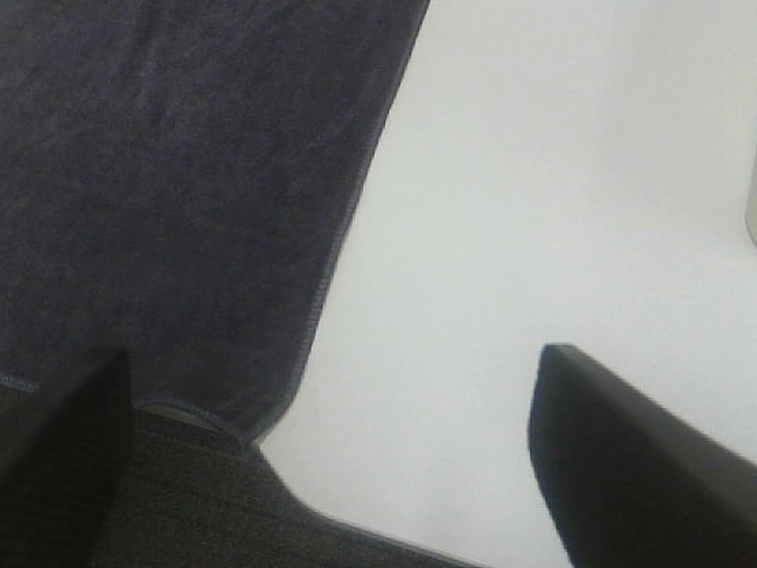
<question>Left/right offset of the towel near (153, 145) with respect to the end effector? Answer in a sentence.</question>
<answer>In the left-right direction, the towel is displaced from the claw by 0.102 metres left.</answer>
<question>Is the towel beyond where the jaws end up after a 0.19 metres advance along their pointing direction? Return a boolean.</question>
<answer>true</answer>
